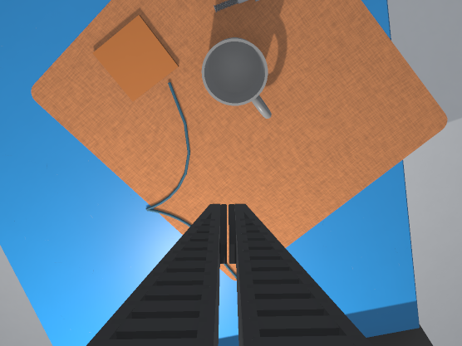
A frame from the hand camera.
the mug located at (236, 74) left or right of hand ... right
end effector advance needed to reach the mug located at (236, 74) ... 14 inches
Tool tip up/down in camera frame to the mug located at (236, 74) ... up
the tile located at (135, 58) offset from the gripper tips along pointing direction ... 14 inches
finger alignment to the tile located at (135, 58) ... 5 inches to the left, then 1 inch up
